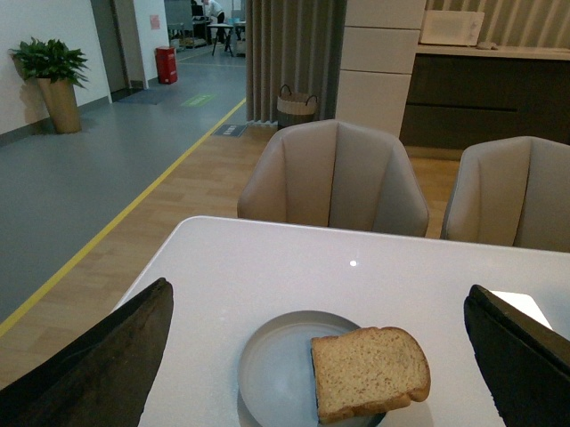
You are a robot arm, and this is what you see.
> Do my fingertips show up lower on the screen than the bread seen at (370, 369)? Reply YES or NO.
NO.
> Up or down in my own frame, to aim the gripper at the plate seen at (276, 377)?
For pointing at the plate seen at (276, 377), the required vertical shift in the gripper's own frame is down.
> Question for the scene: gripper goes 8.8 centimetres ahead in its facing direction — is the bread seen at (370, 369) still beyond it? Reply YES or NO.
YES
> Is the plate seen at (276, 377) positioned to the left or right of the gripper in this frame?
Easy: left.
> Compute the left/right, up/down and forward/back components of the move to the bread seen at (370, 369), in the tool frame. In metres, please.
Go 0.095 metres right, 0.299 metres down and 0.198 metres forward.
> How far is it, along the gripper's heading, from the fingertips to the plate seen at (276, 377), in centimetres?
About 21.5 centimetres, forward only.
